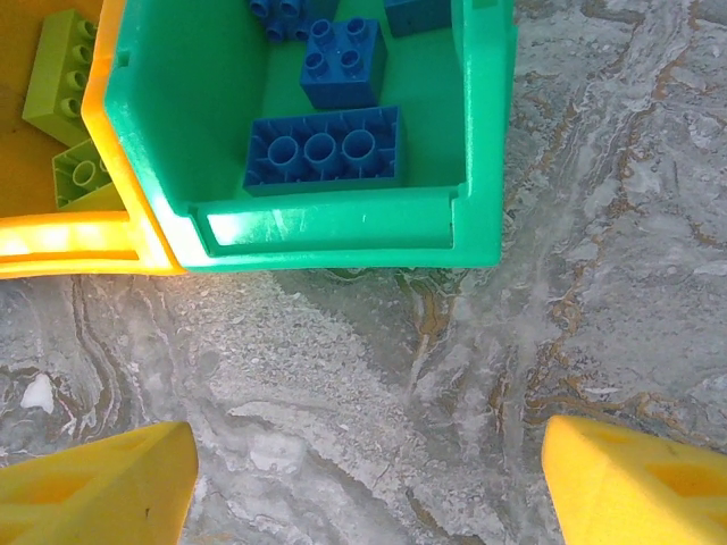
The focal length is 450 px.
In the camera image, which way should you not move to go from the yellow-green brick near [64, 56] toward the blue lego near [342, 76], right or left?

Left.

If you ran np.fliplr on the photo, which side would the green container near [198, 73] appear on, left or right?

Right.

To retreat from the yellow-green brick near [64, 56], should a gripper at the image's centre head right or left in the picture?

Right.

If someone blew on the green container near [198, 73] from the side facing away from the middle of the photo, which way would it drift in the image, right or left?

Right.

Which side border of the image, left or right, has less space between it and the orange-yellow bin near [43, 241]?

Left.

